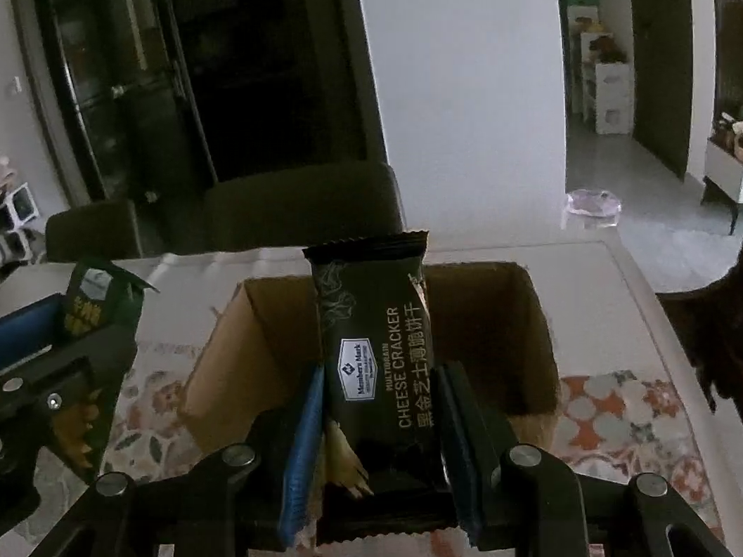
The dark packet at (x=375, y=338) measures 3.0 cm across.
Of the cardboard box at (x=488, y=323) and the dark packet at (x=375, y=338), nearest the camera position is the dark packet.
